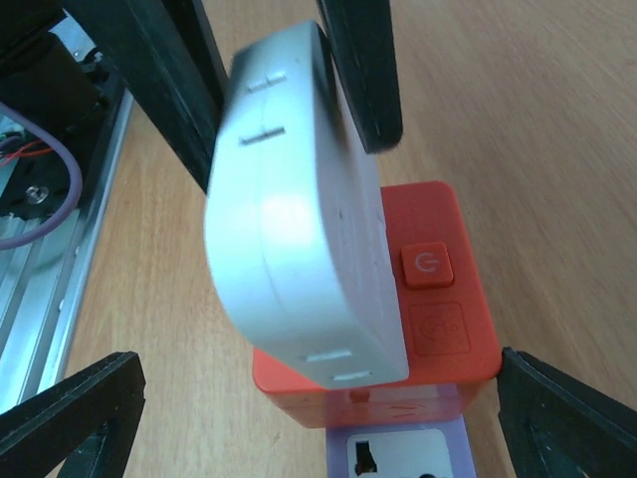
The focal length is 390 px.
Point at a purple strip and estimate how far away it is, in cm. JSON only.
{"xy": [398, 452], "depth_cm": 13.1}
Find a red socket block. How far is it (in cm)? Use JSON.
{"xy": [439, 319], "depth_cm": 9.5}
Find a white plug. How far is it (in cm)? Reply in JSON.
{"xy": [298, 259], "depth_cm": 4.6}
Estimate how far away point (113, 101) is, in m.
0.336
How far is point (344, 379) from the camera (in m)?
0.074
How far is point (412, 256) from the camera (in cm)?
10.3
